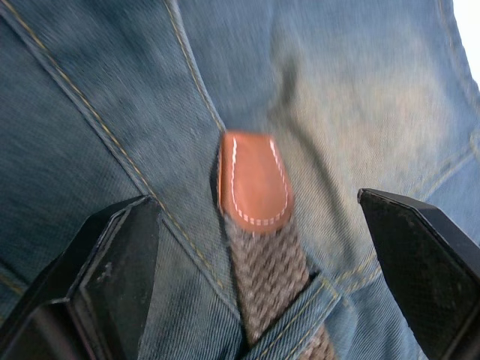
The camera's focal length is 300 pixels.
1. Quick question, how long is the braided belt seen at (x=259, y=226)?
It measures roughly 7.1 cm.
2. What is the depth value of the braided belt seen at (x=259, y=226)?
Approximately 10.9 cm.
